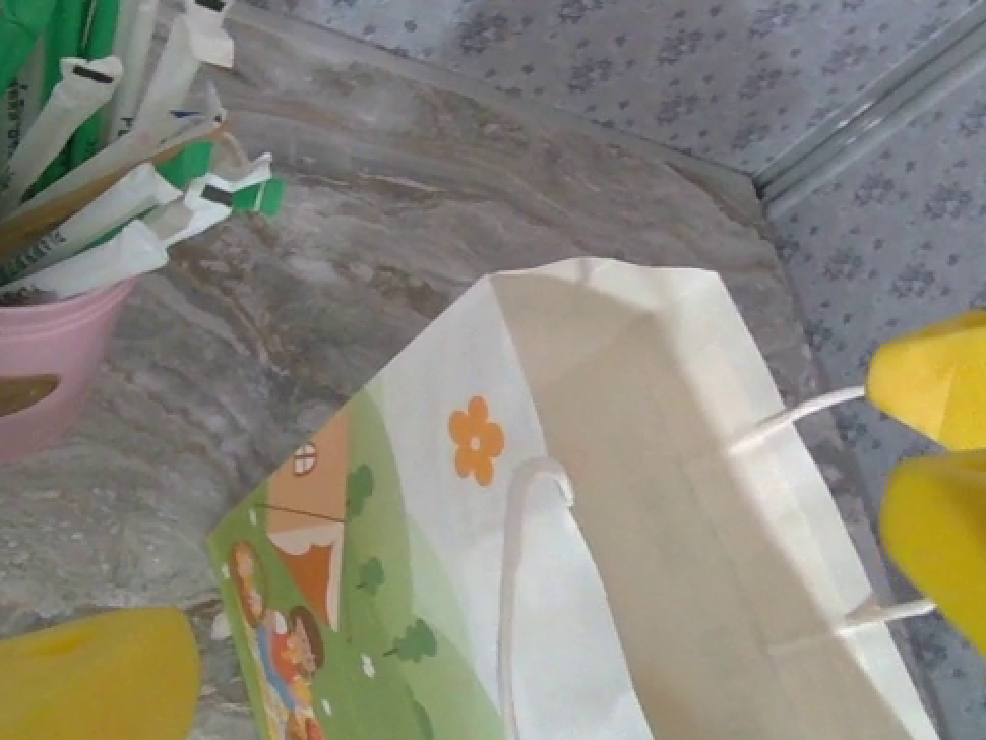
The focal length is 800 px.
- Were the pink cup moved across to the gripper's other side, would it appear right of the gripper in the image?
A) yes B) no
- A)
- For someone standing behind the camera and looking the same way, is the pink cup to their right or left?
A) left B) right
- A)
